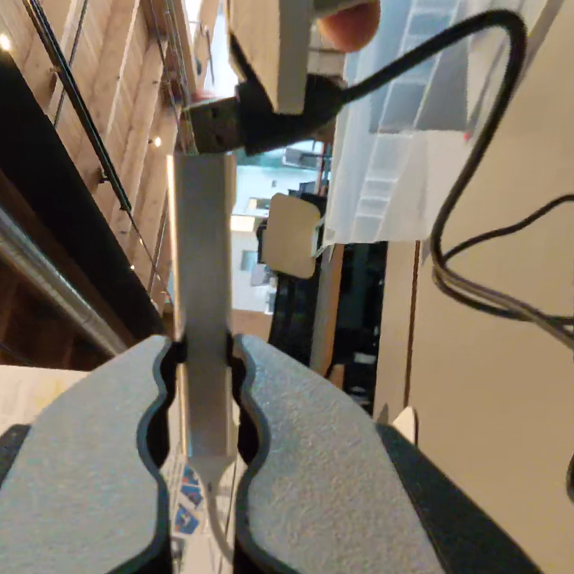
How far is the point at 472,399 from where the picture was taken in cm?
35.0

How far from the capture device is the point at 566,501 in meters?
0.225

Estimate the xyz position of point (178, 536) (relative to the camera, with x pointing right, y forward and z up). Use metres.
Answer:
(-0.126, 0.521, -0.295)

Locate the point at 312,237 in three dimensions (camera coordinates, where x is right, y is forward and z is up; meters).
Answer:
(0.084, 2.247, 0.171)

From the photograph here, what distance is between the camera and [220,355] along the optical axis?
0.136m

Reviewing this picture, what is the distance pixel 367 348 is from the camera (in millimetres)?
2451

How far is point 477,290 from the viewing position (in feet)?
0.856

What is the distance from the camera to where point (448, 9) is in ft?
1.198

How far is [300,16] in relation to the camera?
0.382 ft

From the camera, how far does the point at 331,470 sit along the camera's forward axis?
0.081 meters

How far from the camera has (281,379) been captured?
10.6 cm
